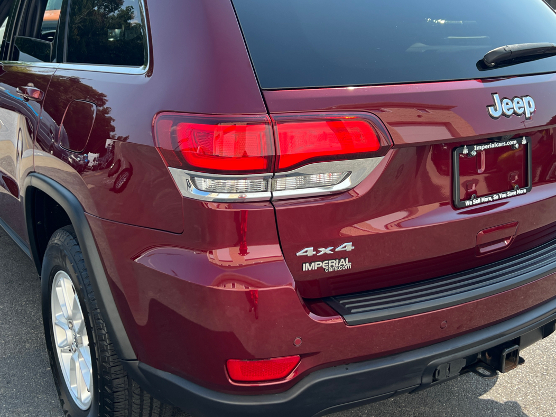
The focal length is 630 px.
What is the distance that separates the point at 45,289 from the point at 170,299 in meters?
1.01

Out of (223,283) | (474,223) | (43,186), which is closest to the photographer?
(223,283)

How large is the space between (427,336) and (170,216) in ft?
2.79

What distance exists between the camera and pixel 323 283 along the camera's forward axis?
1.82 m

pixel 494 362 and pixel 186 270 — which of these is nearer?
pixel 186 270

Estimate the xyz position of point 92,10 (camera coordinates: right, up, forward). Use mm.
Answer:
(-719, 765, 2404)

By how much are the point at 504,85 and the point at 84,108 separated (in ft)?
4.56

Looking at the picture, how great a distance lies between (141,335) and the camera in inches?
76.7

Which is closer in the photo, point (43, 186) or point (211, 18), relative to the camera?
point (211, 18)

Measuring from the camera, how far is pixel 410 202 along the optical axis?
74.1 inches

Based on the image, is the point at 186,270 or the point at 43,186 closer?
the point at 186,270

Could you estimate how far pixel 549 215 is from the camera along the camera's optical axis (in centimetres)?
228

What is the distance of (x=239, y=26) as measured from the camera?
5.84 feet

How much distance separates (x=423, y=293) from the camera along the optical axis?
195 cm

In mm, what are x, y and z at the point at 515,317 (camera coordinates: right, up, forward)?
(783, -360, 2130)

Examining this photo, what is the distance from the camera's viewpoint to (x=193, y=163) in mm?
1697

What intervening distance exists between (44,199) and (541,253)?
2.01m

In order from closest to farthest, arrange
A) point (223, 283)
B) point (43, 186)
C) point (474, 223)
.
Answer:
point (223, 283) → point (474, 223) → point (43, 186)

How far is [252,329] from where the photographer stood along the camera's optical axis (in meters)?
1.72

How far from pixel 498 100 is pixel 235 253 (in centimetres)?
97

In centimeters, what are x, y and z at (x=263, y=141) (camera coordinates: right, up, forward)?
(-4, 18, 166)

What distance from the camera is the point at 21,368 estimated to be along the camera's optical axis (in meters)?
3.00

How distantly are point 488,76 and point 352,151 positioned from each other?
60 cm
